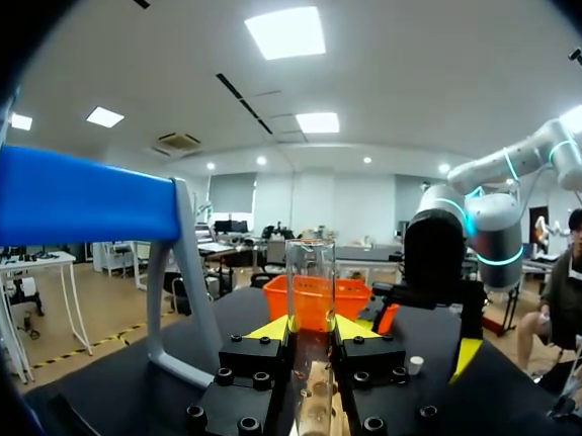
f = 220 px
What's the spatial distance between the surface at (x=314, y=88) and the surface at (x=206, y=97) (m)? Around 1.37 m.
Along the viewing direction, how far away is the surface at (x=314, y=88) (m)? Around 2.22 m.
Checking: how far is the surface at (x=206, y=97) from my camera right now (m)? Around 2.35 m.
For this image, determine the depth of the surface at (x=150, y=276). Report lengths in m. Around 0.23 m.
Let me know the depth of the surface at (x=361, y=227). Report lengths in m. Around 4.98 m.
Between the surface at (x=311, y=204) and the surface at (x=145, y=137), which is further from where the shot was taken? The surface at (x=311, y=204).
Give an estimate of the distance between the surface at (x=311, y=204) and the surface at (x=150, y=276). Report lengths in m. Around 5.08 m.
